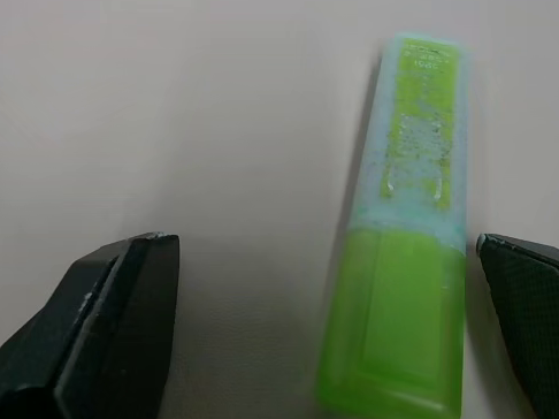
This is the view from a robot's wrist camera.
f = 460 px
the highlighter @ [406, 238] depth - 9.3 cm
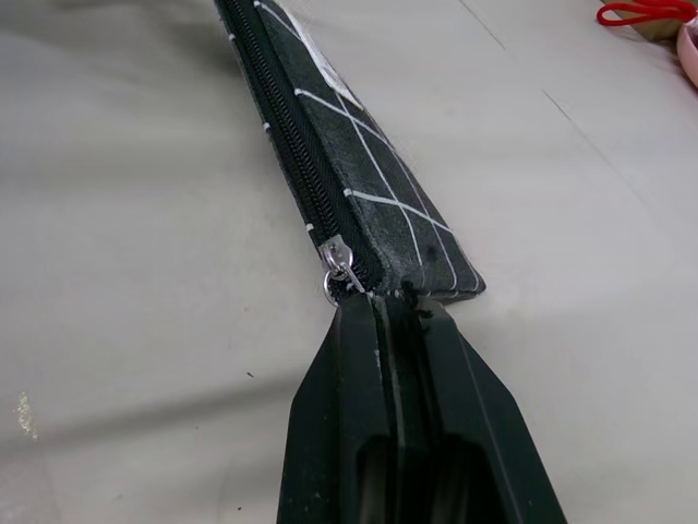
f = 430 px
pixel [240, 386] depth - 16.2 cm
